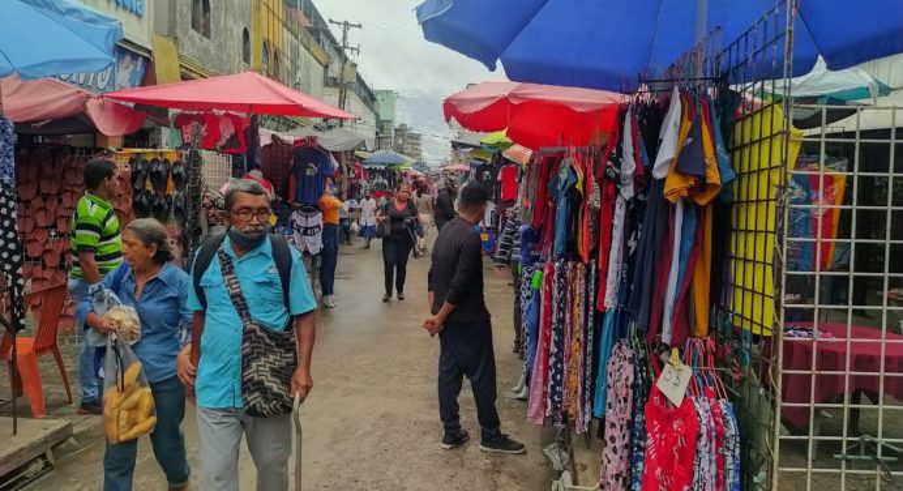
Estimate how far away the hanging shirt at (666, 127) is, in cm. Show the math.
Edges: (677, 86), (659, 179)
Physical size ≈ 40.0 cm
Apparent size = sqrt((677 - 659)^2 + (179 - 86)^2) = 95 px
Focal length ≈ 670 px
Depth = focal length * physical size / apparent size = 670 * 40.0 / 95 = 282.1 cm
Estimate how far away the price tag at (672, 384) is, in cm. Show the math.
Edges: (687, 365), (670, 402)
Physical size ≈ 17.7 cm
Apparent size = sqrt((687 - 670)^2 + (402 - 365)^2) = 41 px
Depth = focal length * physical size / apparent size = 670 * 17.7 / 41 = 289.2 cm
